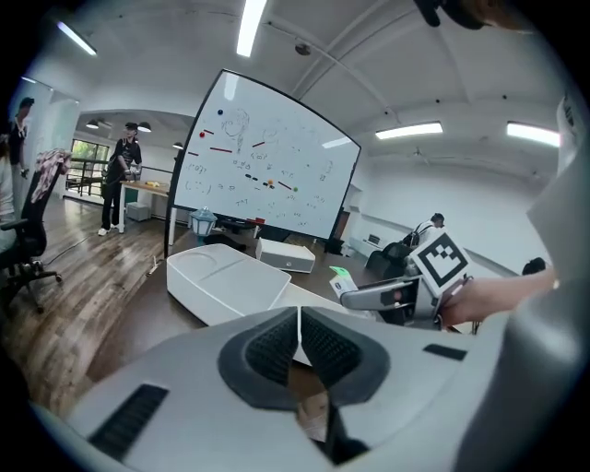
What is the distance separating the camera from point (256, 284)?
30.2 centimetres

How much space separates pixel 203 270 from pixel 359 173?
168.20 inches

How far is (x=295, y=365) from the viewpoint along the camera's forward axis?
21.1 cm

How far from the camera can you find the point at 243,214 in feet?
2.79

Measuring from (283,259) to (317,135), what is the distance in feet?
2.95

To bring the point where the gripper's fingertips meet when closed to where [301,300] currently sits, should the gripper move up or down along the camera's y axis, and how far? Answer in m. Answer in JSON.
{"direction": "down", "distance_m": 0.127}

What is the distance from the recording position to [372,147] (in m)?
3.18

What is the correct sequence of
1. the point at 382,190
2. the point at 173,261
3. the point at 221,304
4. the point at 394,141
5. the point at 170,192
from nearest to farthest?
the point at 221,304, the point at 173,261, the point at 170,192, the point at 394,141, the point at 382,190

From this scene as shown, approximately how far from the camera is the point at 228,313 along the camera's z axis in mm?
212

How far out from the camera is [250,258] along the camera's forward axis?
40.6cm

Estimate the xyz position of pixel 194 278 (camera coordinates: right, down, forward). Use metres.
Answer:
(-0.206, 0.085, 0.236)

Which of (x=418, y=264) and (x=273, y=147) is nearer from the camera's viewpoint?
(x=418, y=264)

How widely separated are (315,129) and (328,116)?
122.35 inches

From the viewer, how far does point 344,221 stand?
14.230 ft

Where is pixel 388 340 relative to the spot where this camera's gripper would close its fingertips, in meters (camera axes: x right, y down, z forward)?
(0.036, -0.003, -0.060)

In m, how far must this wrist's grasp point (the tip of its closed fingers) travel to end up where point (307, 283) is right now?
0.46

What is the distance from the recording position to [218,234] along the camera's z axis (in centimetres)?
68.4

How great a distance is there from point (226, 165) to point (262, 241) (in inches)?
20.15

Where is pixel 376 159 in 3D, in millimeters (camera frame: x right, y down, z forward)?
(2318, -2252, 3392)

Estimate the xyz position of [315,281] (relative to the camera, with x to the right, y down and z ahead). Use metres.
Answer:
(0.083, 0.196, 0.581)

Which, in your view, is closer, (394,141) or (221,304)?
(221,304)

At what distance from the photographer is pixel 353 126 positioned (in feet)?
9.52

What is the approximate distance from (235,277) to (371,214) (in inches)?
158.35

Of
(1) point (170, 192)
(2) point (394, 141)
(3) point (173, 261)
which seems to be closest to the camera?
(3) point (173, 261)

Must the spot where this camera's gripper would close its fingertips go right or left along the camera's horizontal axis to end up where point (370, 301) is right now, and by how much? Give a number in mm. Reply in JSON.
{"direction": "right", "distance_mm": 95}

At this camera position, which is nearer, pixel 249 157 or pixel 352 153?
pixel 249 157

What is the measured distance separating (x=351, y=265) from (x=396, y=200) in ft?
10.05
